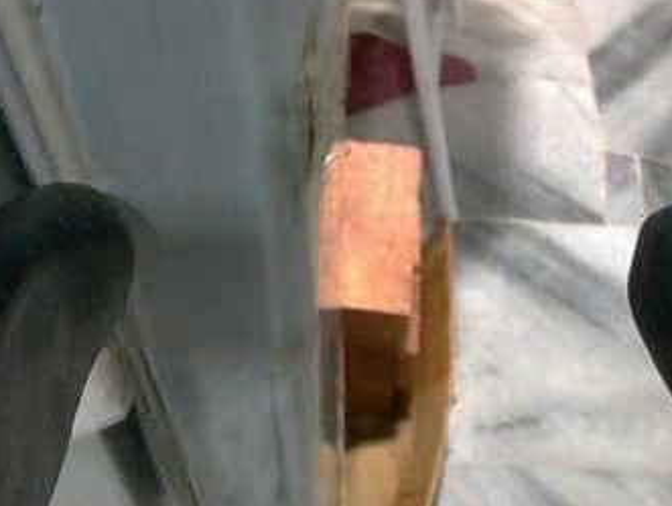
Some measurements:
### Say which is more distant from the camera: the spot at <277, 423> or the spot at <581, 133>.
The spot at <581, 133>

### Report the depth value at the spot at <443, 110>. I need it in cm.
112.0 centimetres

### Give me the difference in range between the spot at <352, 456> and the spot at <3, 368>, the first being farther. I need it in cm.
77.8 centimetres

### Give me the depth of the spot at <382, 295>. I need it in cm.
75.5 centimetres

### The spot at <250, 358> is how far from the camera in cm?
14.0 centimetres

